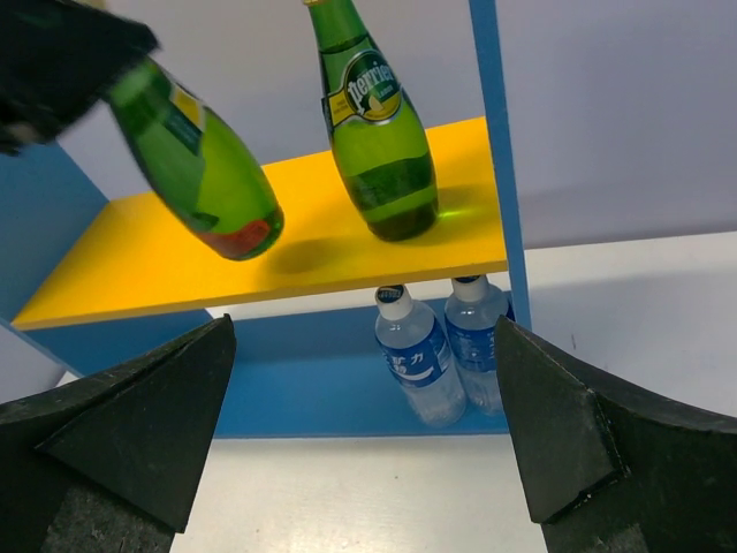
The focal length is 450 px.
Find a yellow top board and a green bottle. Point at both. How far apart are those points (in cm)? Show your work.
Yellow top board: pixel (136, 264), depth ~ 45.6 cm
Green bottle: pixel (196, 161), depth ~ 28.3 cm
Gap across the image ~ 14.4 cm
Depth gap = 45.6 - 28.3 = 17.3 cm
Distance = sqrt(gap across the image**2 + depth gap**2) = sqrt(14.4**2 + 17.3**2) = 22.5 cm
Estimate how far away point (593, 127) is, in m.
0.533
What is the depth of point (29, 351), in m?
0.768
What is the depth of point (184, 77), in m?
0.580
